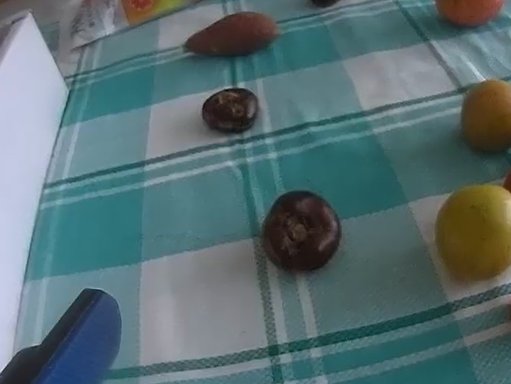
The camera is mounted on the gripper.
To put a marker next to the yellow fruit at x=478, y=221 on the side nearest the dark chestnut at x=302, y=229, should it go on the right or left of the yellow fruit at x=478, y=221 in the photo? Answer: Left.
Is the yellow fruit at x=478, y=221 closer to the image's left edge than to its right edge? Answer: No.
